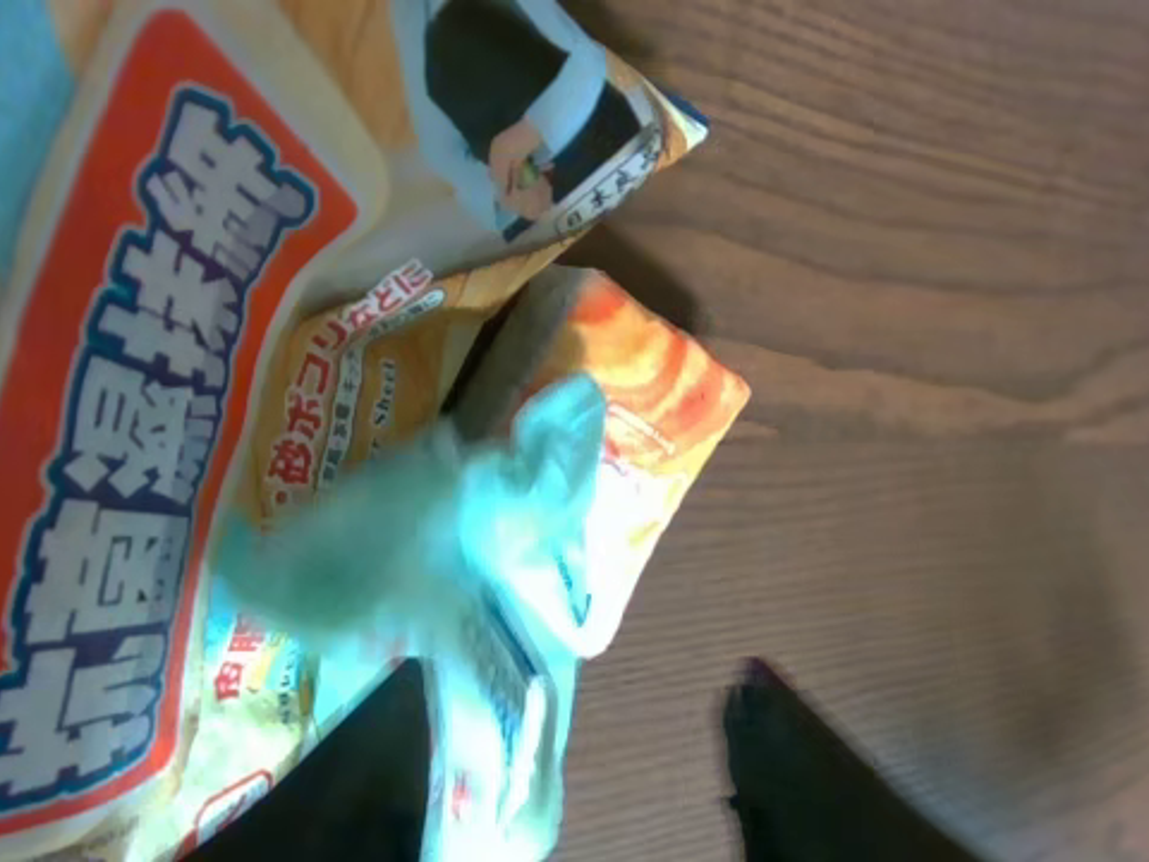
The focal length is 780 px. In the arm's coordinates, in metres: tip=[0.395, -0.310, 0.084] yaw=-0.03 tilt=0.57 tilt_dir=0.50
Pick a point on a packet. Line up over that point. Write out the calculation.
Packet: pixel (187, 164)
Where the gripper would land: (453, 598)
Offset right in the picture ≈ -0.036 m
Offset up in the picture ≈ 0.063 m
Picture right, in the arm's axes = (cos(yaw), sin(yaw)) = (cos(-0.03), sin(-0.03)) = (1.000, -0.030)
Picture up, in the arm's axes = (-sin(yaw), cos(yaw)) = (0.030, 1.000)
Move = offset right · picture right + offset up · picture up = -0.036 · (1.000, -0.030) + 0.063 · (0.030, 1.000) = (-0.034, 0.064) m
Target = tip + move = (0.395, -0.310) + (-0.034, 0.064) = (0.361, -0.246) m
Distance to move = √((-0.034)² + 0.064²) = 0.072 m
Lined up before the move (within 0.02 m)? 0.072 ≥ 0.02, so no
